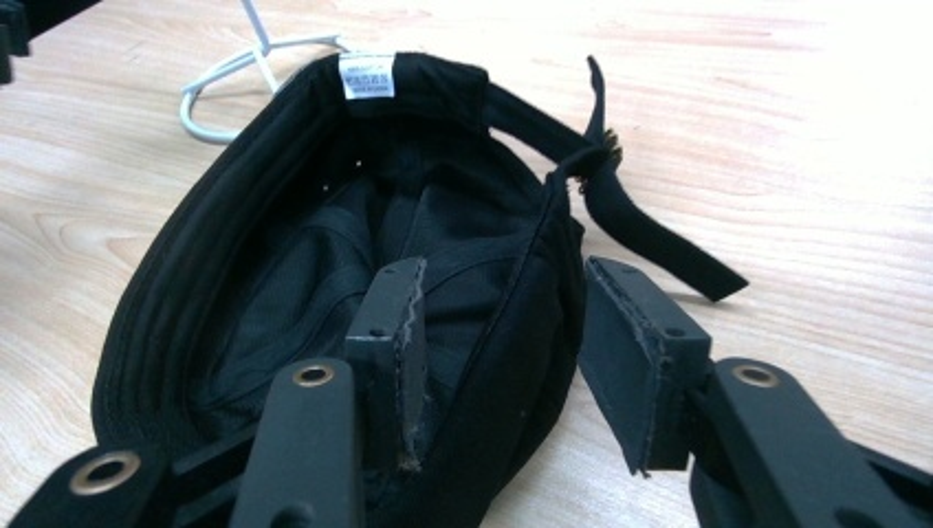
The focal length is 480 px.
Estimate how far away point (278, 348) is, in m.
0.192
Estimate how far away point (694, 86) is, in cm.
27.8
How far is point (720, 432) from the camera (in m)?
0.062
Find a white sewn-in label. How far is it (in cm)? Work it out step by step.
Position in the image: (368, 80)
Edge pixels: (367, 53), (367, 97)
Size in pixels = 97 - 53 = 44 px
True size: about 1.8 cm
Distance = focal length * true size / size in pixels = 480 * 1.8 / 44 = 19.6 cm
